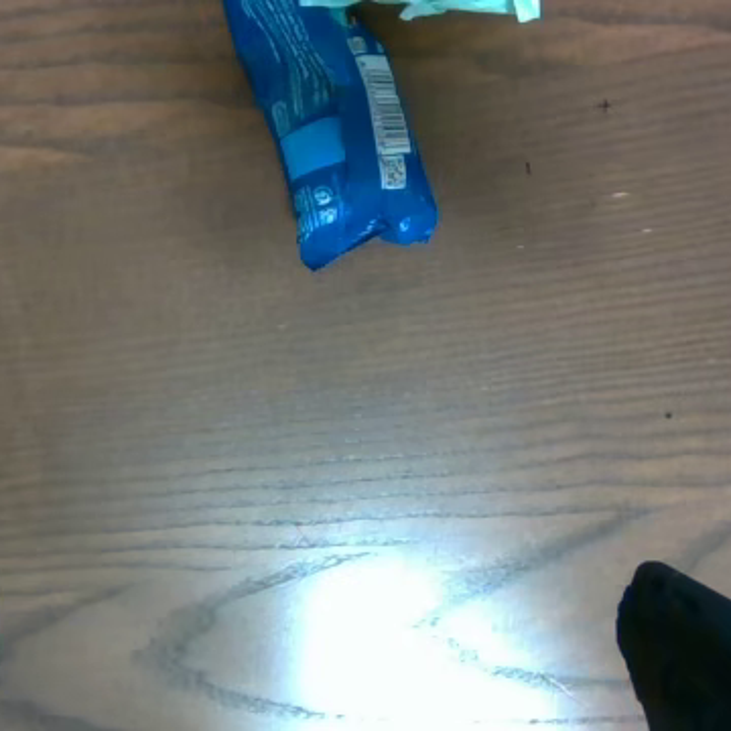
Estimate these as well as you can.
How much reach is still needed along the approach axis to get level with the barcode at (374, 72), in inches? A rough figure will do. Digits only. 7
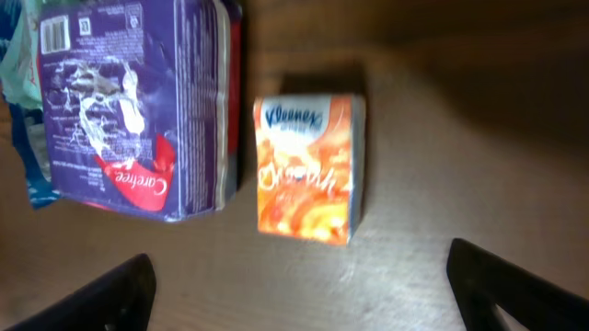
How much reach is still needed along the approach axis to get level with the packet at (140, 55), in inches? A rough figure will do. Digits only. 3
